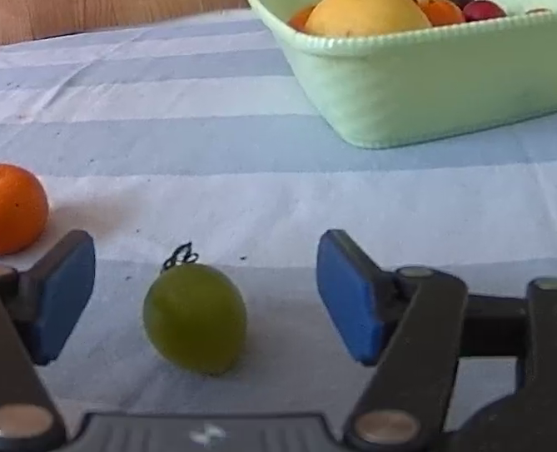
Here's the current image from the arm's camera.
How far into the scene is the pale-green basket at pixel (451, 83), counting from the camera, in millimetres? Somewhere near 242 mm.
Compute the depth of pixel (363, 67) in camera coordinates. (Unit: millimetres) Roughly 231 mm.
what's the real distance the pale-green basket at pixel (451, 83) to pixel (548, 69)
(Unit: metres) It's about 0.049 m.
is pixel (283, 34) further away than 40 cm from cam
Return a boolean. false
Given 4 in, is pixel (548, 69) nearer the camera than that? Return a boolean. false
